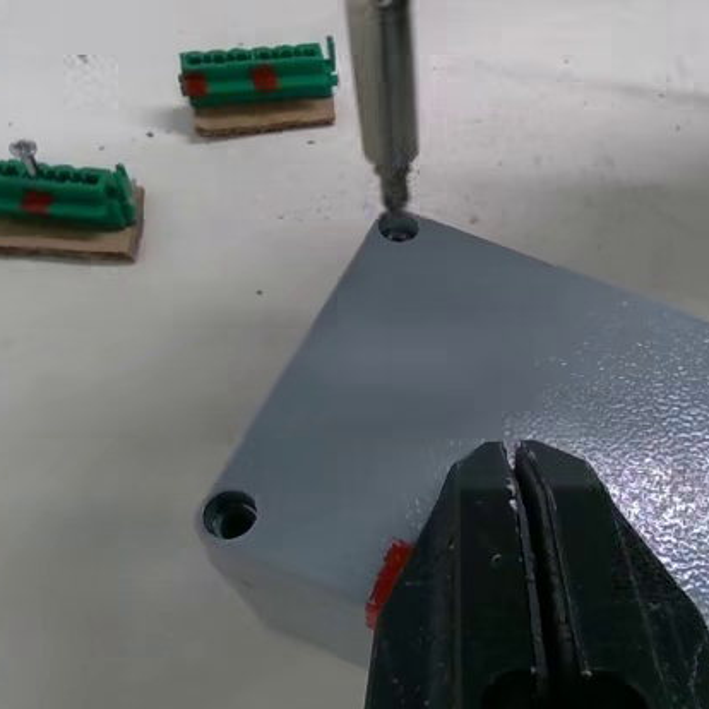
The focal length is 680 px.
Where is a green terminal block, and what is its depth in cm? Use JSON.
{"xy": [269, 72], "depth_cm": 20.9}
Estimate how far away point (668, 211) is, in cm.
21.8
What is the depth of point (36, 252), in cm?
18.4
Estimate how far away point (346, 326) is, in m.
0.117
